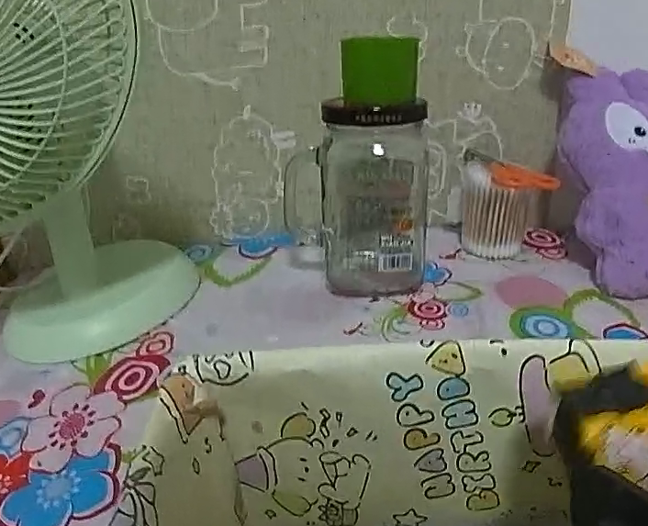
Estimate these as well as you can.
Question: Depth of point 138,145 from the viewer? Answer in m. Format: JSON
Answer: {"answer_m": 0.507}

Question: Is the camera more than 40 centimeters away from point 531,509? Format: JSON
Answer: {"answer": false}

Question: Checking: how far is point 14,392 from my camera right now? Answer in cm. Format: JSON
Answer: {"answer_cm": 34.8}

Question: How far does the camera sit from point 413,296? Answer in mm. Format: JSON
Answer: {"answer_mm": 412}

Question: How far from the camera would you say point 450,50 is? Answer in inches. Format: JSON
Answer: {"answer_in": 18.7}

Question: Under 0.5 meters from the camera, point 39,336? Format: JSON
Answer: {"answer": true}

